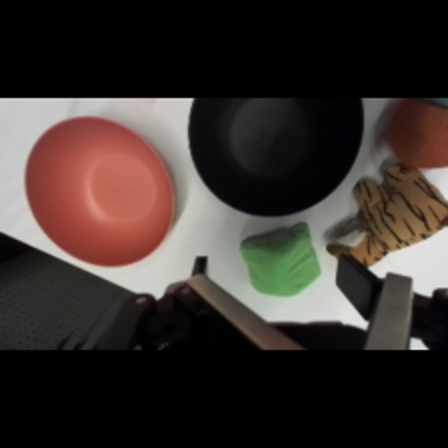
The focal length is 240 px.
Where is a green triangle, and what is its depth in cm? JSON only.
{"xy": [283, 259], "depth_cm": 30.3}
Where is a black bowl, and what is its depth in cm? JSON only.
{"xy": [275, 151], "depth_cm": 30.6}
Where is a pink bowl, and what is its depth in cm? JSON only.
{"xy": [101, 191], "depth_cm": 33.5}
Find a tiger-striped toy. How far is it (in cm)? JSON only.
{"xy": [401, 215], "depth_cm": 26.3}
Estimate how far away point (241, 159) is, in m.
0.311
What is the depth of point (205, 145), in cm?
27.5
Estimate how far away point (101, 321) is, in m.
0.930
